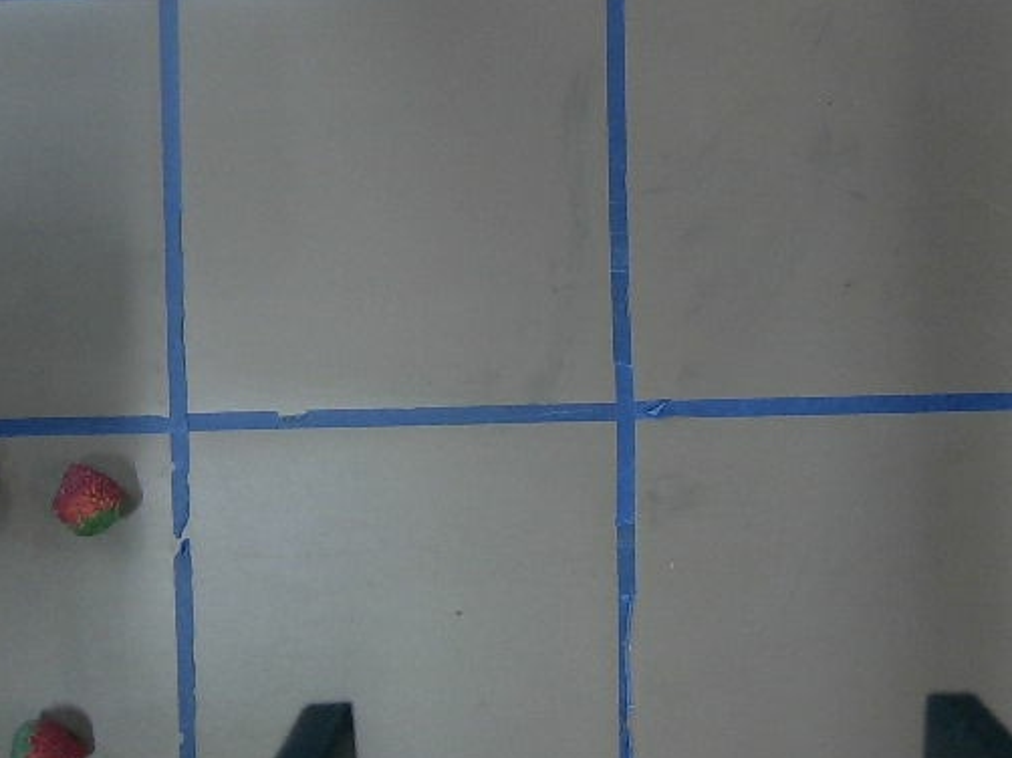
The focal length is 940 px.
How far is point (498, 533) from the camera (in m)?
0.512
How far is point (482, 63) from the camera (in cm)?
50.5
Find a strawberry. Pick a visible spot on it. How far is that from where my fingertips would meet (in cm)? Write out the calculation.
Where the fingertips would meet: at (634, 721), depth ≈ 16.0 cm
Strawberry: at (87, 500), depth ≈ 48.3 cm
Forward = object depth - fingertip depth = 48.3 - 16.0 = 32.3 cm
Right of the fingertips ≈ -25.8 cm
Down from the fingertips ≈ 0.3 cm
Total distance = √(forward² + right² + down²) = √(32.3² + (-25.8)² + 0.3²) = 41.3 cm
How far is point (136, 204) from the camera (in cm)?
50.7
